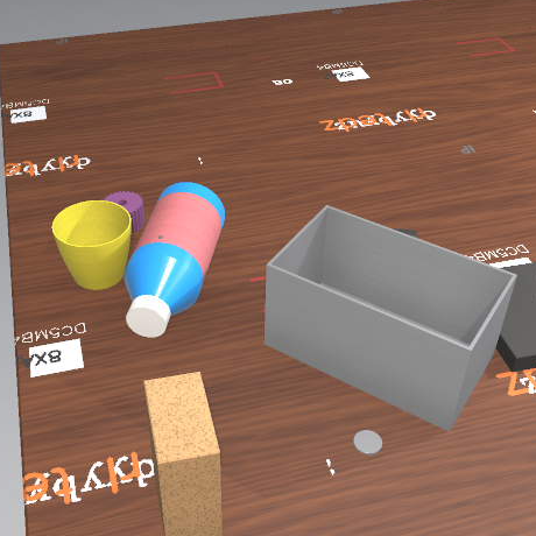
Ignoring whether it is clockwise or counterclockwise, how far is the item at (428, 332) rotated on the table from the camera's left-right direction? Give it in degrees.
32
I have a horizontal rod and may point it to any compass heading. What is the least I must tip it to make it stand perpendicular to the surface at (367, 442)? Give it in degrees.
90
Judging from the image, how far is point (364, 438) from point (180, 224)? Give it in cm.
21.4
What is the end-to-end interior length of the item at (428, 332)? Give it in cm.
14.2
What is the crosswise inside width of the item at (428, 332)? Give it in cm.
8.1
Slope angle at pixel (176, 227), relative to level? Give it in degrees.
9
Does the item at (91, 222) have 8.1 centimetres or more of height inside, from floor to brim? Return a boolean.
false
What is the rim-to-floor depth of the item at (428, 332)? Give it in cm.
7.6
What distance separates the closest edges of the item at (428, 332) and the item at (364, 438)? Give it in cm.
2.9
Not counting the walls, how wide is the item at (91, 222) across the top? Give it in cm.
6.0
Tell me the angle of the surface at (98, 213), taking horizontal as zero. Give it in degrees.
82
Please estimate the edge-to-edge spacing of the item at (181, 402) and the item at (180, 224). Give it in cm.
10.3
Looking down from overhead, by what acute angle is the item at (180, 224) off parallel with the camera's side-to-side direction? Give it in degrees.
81
